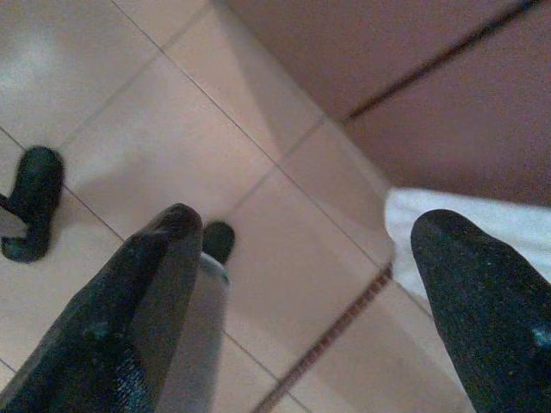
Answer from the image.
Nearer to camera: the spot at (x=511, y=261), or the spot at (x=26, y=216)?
The spot at (x=511, y=261)

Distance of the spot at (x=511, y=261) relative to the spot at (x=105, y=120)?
Around 65.8 cm

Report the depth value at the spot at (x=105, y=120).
Around 60.5 cm

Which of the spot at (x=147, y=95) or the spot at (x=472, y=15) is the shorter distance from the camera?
The spot at (x=472, y=15)

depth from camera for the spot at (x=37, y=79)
Around 59.0 cm

